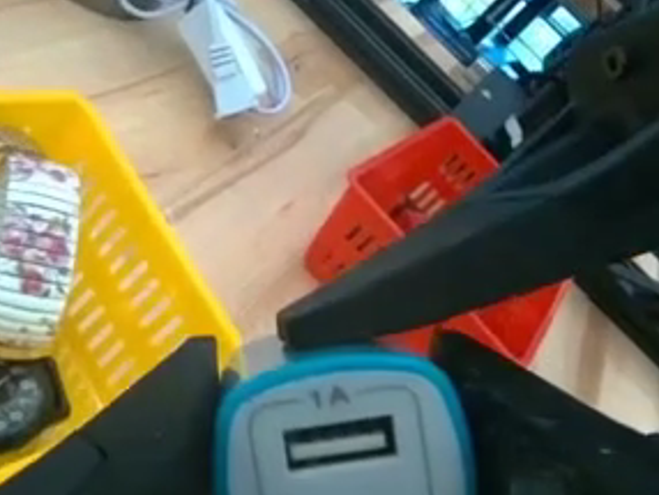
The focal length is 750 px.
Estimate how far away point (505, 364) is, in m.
0.094
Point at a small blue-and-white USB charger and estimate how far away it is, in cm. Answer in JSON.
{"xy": [349, 475], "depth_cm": 8.3}
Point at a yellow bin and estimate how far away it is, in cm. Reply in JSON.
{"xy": [125, 217], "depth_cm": 23.9}
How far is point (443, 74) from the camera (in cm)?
60.3
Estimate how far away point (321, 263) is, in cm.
35.7
